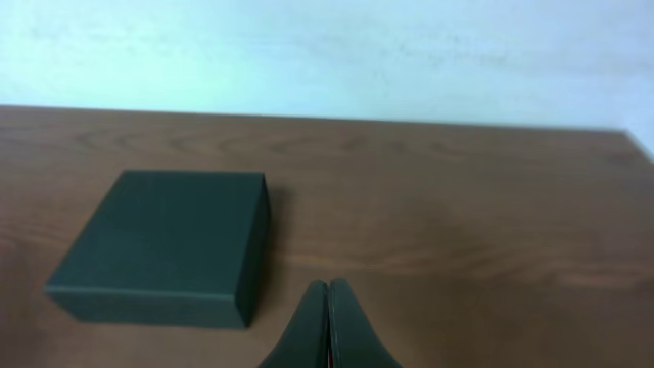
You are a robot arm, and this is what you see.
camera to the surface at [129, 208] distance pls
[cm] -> 41.3 cm
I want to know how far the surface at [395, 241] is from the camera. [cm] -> 47.5 cm
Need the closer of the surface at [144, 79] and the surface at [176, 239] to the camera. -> The surface at [176, 239]
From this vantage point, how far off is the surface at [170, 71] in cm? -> 68.3 cm
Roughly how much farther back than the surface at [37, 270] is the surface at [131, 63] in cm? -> 24.0 cm
